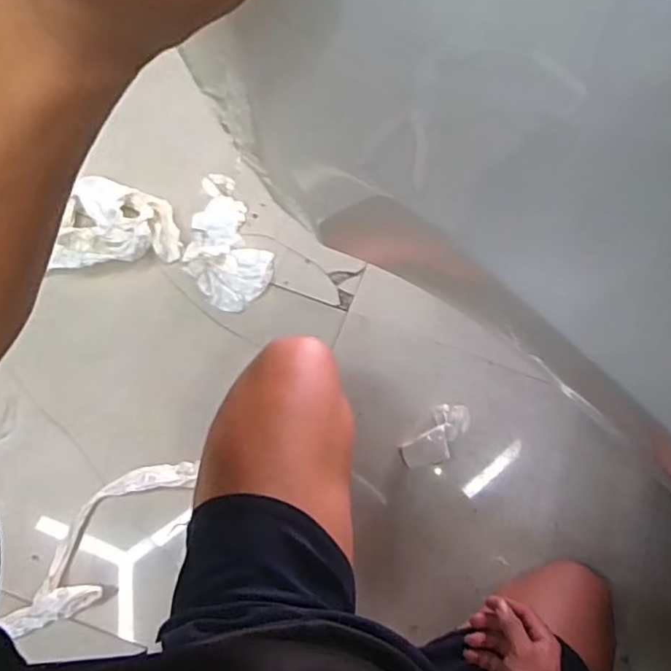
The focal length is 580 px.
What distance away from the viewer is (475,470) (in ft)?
3.04

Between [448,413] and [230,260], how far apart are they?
18.44 inches

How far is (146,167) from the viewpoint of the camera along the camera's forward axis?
114.9cm

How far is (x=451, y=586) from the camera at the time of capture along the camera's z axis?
86.9 cm

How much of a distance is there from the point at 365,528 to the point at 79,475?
0.46 metres

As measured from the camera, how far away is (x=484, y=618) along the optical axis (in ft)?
2.05

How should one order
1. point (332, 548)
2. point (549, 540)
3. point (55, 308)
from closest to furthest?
1. point (332, 548)
2. point (549, 540)
3. point (55, 308)

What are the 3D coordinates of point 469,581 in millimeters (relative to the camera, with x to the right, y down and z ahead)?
(208, 383, 869)

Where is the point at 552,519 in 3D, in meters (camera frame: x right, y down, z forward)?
(0.353, 0.300, 0.906)

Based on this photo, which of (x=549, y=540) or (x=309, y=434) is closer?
(x=309, y=434)

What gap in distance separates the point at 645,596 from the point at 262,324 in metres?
0.75

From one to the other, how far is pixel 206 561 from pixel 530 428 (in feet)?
1.87

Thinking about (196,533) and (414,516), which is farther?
(414,516)

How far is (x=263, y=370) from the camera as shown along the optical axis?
2.398 feet

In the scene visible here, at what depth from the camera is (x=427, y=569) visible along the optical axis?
88.3 centimetres

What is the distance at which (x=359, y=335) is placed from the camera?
100.8 centimetres

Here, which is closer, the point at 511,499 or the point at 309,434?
the point at 309,434

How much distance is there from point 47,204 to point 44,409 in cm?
78.7

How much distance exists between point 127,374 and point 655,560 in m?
0.90

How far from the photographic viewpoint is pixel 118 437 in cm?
96.4

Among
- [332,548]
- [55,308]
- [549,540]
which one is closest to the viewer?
[332,548]

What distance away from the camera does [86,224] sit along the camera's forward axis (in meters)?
1.06

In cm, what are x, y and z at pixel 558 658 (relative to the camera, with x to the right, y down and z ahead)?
(22.4, 32.6, 55.3)
